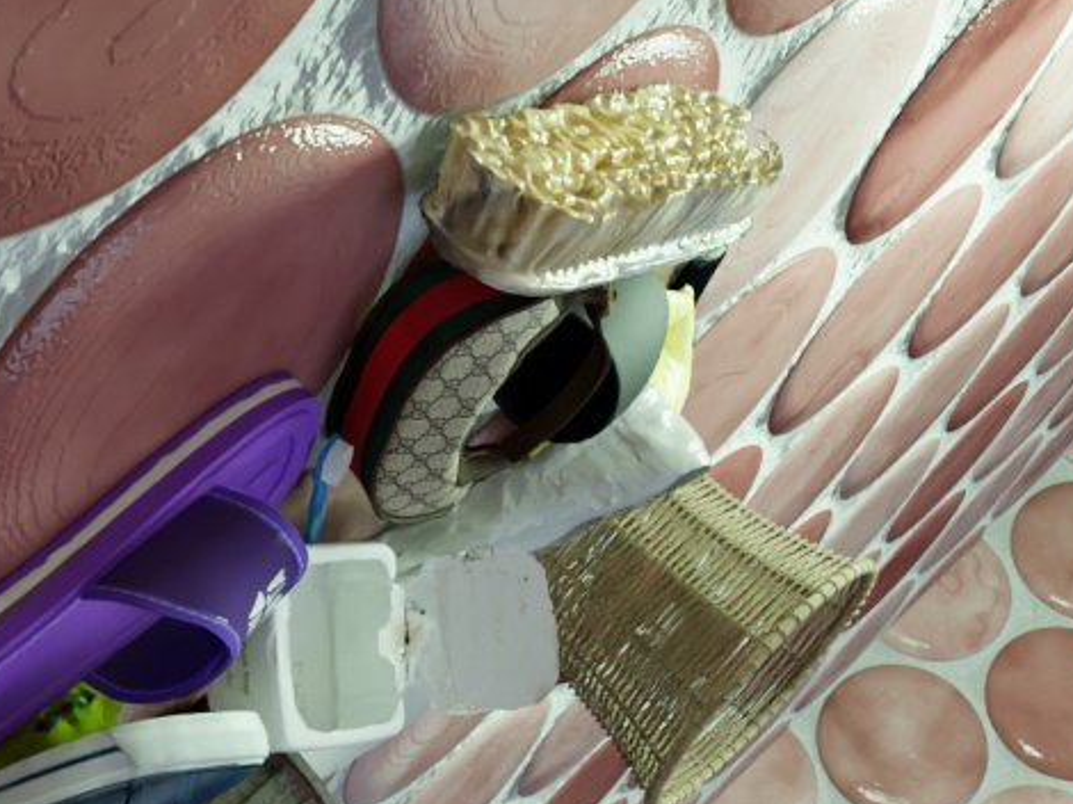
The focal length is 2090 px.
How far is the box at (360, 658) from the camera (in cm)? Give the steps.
Edge pixels: (205, 698), (545, 579)
Physical size across the line of sight ≈ 18.9 cm
Size in pixels = √((545 - 205)² + (698 - 579)²) = 360 px
Depth = focal length × physical size / size in pixels = 2090 × 18.9 / 360 = 109.7 cm
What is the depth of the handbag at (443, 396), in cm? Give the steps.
Edge pixels: (332, 384), (603, 384)
Physical size across the line of sight ≈ 13.5 cm
Size in pixels = 603 - 332 = 271 px
Depth = focal length × physical size / size in pixels = 2090 × 13.5 / 271 = 104.1 cm
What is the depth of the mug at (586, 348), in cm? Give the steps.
Edge pixels: (661, 278), (505, 449)
Physical size across the line of sight ≈ 12.7 cm
Size in pixels = √((661 - 505)² + (449 - 278)²) = 231 px
Depth = focal length × physical size / size in pixels = 2090 × 12.7 / 231 = 114.9 cm
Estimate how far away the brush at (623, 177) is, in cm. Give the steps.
Edge pixels: (421, 216), (782, 156)
Physical size across the line of sight ≈ 17.6 cm
Size in pixels = √((782 - 421)² + (216 - 156)²) = 366 px
Depth = focal length × physical size / size in pixels = 2090 × 17.6 / 366 = 100.5 cm
